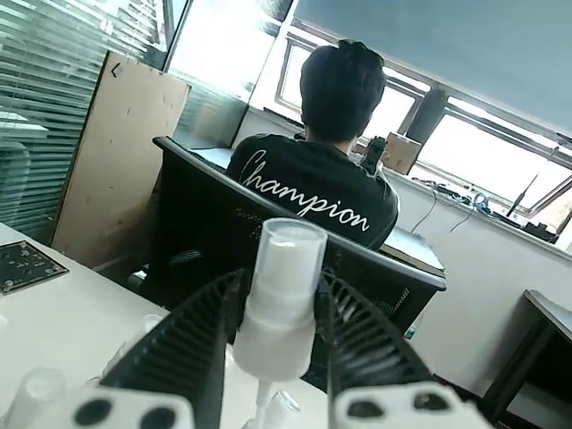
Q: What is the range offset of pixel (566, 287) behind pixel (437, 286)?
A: Roughly 138 centimetres farther from the camera.
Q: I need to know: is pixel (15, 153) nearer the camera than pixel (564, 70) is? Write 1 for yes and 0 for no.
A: 1
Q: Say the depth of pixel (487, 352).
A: I'd say 205 centimetres.
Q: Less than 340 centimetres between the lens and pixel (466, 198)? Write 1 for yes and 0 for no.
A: 1
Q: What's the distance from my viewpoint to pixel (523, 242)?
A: Roughly 195 centimetres.
